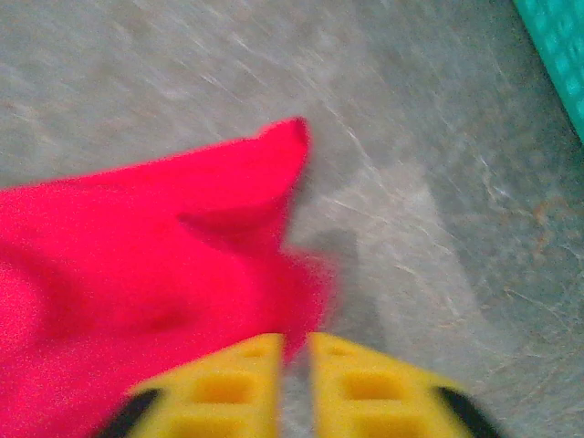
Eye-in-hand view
Operator: which way does the red fabric at pixel x=147, y=266 move in the image to get to the teal basket at pixel x=554, y=22, up or down?
Robot: Up.
Operator: To bring the teal basket at pixel x=554, y=22 to the red fabric at pixel x=147, y=266, is the motion to the right or to the left in the image?
Robot: Left.
